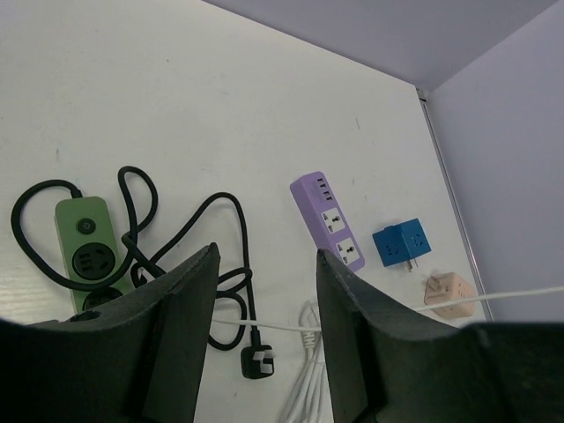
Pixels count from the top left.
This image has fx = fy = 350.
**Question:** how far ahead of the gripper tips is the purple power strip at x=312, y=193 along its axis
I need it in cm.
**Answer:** 26.3

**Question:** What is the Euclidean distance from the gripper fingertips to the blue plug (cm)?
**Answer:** 43.8

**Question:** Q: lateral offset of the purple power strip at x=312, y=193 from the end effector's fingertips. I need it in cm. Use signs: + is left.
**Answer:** -4.9

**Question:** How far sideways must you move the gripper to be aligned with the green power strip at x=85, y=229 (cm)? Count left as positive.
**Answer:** 18.5

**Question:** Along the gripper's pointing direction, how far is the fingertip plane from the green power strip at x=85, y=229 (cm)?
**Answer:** 11.5

